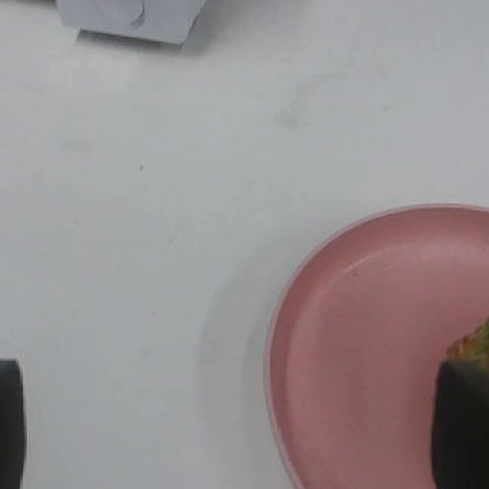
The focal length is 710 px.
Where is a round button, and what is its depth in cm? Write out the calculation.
Pixel: (120, 2)
Edge pixels: (94, 1), (144, 1)
Size in pixels = 144 - 94 = 50 px
Actual size ≈ 3.5 cm
Distance from the camera = focal length · actual size / size in pixels = 710 · 3.5 / 50 = 49.7 cm
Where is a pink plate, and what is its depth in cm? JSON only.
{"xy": [375, 307], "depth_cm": 38.8}
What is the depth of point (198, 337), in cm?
38.4
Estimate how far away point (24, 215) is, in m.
0.433
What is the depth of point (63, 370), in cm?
37.4
